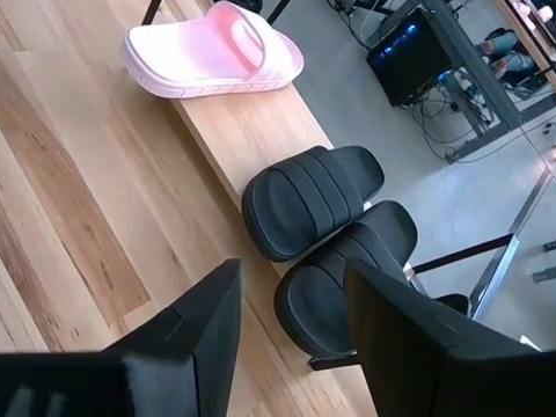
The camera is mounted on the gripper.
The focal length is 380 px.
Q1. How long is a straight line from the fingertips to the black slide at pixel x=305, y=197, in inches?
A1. 10

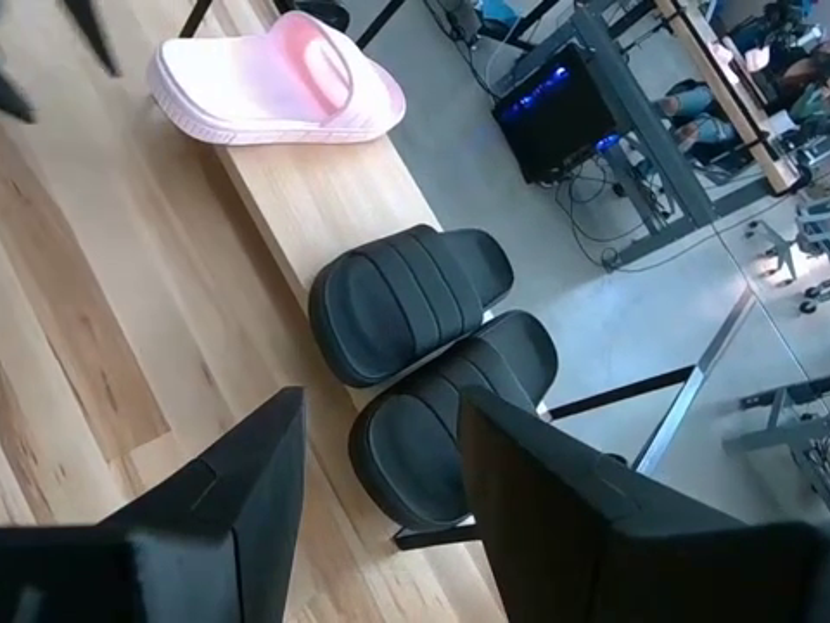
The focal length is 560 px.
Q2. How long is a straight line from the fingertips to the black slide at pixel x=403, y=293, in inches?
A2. 11

